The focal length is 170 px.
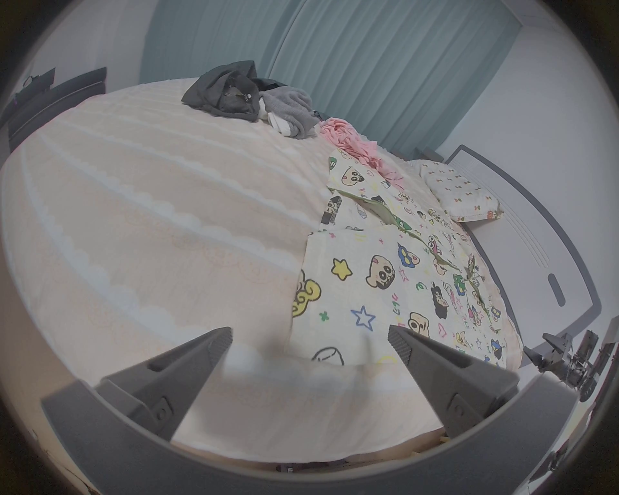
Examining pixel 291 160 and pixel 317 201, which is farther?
pixel 291 160

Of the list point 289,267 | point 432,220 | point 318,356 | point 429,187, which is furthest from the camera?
point 429,187

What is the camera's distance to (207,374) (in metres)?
0.062

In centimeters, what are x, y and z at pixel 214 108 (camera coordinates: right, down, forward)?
(-21.5, -31.9, 28.1)

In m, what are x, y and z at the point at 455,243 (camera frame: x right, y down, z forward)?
(0.459, -0.012, 0.419)

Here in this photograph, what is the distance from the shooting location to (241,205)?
161mm

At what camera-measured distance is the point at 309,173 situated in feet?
0.856

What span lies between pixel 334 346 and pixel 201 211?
159 mm

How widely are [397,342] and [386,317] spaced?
6.8 cm

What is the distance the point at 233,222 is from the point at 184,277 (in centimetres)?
6.5

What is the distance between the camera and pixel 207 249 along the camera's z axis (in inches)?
4.56

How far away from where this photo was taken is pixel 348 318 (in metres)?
0.132

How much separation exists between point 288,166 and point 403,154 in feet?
5.777

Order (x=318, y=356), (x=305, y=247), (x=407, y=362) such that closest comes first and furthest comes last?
(x=407, y=362) → (x=318, y=356) → (x=305, y=247)

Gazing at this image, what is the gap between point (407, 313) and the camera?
0.163 meters

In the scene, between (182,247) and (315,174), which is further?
(315,174)

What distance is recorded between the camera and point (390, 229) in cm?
24.4

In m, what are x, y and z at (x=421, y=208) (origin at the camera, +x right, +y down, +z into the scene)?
(0.325, -0.114, 0.420)

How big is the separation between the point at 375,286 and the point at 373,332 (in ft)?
0.157

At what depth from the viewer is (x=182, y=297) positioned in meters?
0.090

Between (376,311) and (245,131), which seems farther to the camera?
(245,131)

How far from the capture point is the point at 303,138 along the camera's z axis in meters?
0.395

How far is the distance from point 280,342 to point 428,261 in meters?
0.274
